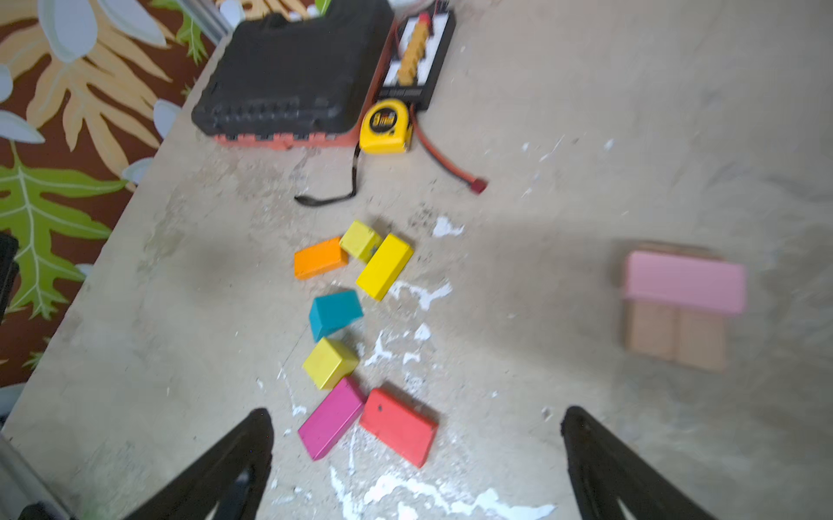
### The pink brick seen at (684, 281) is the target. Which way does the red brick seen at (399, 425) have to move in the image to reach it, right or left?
Right

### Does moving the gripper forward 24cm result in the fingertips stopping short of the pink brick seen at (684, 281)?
No

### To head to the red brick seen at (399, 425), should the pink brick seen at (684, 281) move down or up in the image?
Down

